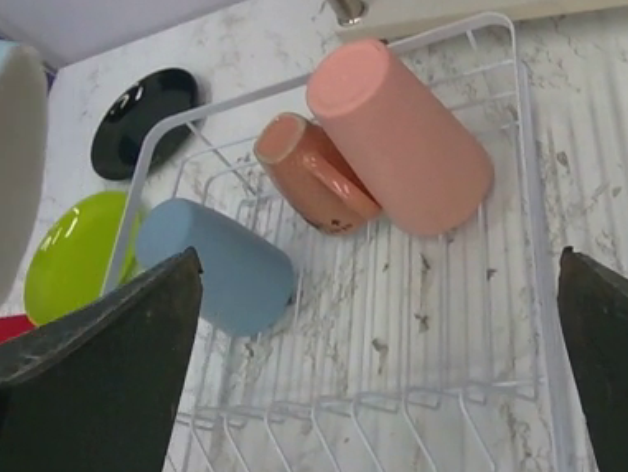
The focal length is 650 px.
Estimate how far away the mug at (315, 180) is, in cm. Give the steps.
Actual size ≈ 10.0 cm
Edges: (272, 122), (352, 229)
Size in the image = √((352 - 272)² + (229 - 122)²) = 134 px
Distance = focal length × actual size / size in the image = 650 × 10.0 / 134 = 48.5 cm
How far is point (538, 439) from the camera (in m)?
0.382
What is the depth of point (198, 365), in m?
0.523
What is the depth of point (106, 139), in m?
0.733
